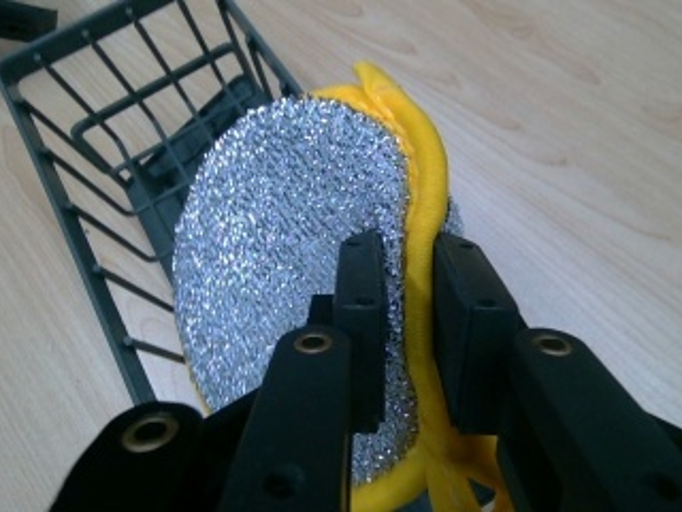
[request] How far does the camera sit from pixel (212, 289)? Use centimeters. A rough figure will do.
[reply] about 13 centimeters
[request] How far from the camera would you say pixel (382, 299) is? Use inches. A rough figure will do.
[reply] about 3 inches
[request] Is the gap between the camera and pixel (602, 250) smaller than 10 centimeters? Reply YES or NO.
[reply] NO
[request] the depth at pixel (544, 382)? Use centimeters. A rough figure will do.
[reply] about 6 centimeters
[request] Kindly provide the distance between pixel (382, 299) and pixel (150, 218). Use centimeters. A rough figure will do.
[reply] about 21 centimeters
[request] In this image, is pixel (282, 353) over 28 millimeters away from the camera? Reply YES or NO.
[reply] YES
